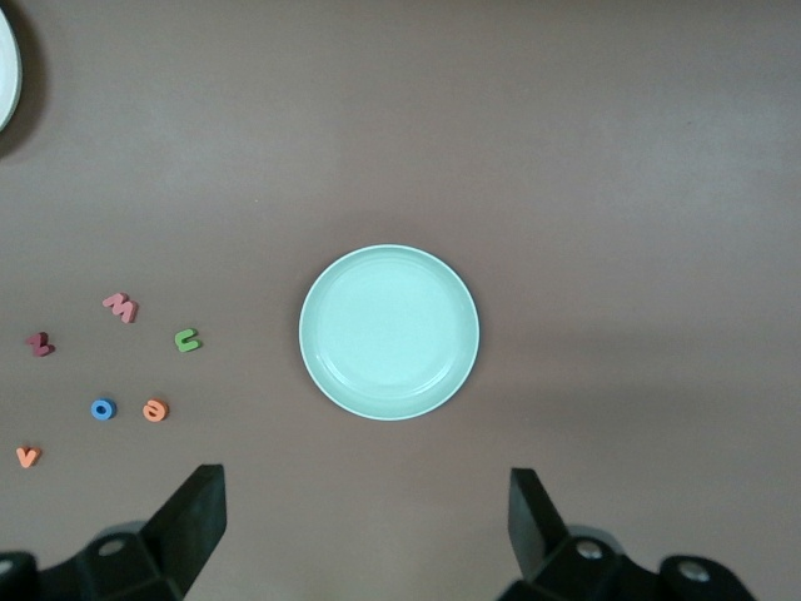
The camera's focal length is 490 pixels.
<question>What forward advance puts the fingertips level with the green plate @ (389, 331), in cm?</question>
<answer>Around 39.3cm forward.</answer>
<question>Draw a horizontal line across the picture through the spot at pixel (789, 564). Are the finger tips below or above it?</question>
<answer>In the picture, the finger tips are above the spot at pixel (789, 564).</answer>
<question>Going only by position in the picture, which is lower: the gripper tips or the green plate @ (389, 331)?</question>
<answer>In the picture, the gripper tips appear lower than the green plate @ (389, 331).</answer>
